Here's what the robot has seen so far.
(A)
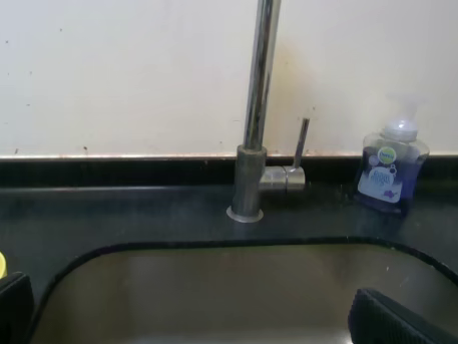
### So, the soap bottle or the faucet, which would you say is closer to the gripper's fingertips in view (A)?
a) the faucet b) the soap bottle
a)

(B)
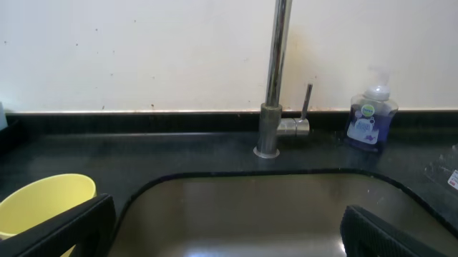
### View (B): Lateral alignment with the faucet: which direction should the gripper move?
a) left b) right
b)

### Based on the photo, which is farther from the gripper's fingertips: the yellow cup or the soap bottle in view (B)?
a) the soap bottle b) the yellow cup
a)

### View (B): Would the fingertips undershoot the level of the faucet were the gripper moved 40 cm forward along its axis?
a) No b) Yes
a)

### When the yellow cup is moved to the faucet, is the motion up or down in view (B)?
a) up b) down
a)

